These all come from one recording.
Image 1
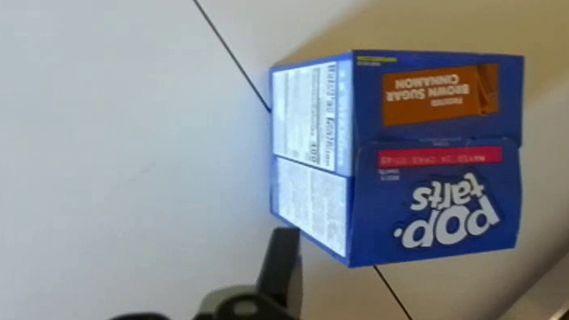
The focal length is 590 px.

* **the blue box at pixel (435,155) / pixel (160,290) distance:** 20.1cm
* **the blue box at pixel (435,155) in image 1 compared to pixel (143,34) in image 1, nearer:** The blue box at pixel (435,155) in image 1
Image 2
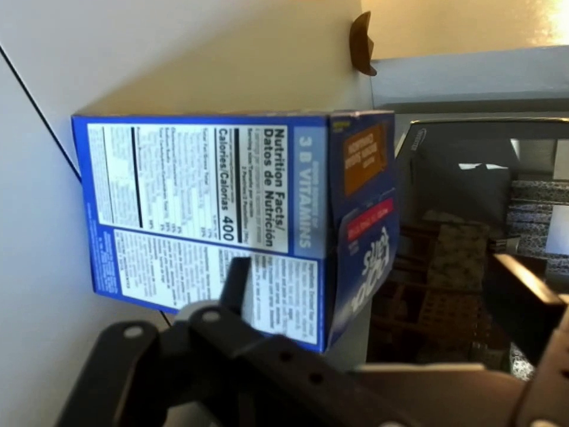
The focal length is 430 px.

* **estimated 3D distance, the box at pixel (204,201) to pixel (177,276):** 4.2cm
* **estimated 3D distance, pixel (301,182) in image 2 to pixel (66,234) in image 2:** 13.3cm
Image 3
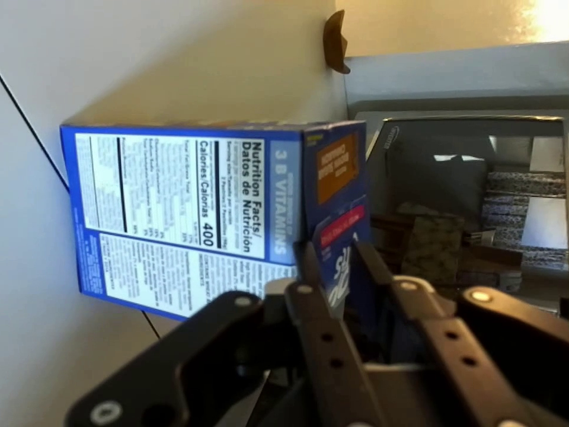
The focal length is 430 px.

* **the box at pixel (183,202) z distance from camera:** 19.3cm
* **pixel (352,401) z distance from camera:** 7.6cm
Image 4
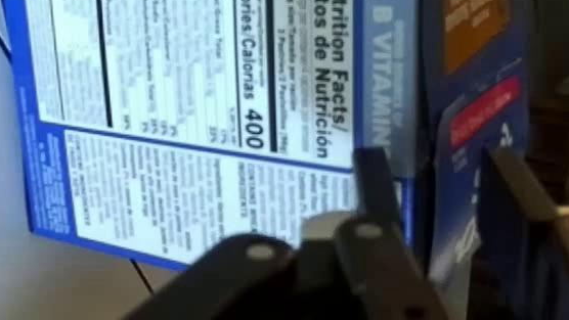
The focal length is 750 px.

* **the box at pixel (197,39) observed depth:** 19.1cm
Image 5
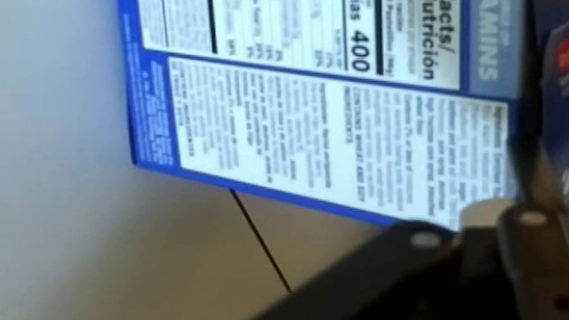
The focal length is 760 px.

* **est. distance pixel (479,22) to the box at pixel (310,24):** 4.9cm
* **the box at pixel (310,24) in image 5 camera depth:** 19.7cm
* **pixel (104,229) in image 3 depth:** 21.9cm
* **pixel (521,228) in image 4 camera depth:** 13.8cm
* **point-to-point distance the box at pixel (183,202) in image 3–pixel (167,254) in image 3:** 3.0cm
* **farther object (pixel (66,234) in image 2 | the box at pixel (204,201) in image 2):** Pixel (66,234) in image 2
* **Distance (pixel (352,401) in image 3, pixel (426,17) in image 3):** 63.3cm
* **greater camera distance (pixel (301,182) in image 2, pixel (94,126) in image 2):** Pixel (94,126) in image 2
